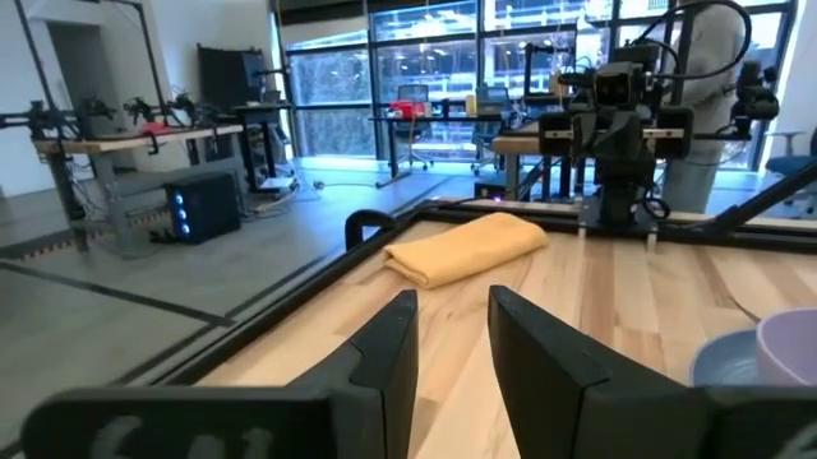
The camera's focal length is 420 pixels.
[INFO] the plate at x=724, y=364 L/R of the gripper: right
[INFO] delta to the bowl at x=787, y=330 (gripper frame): right 26.9 centimeters, down 11.7 centimeters and forward 16.7 centimeters
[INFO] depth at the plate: 34.9 centimeters
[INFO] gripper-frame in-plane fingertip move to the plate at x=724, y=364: right 25.5 centimeters and down 16.8 centimeters
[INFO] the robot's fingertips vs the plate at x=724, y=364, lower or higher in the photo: higher
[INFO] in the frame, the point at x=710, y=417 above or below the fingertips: below
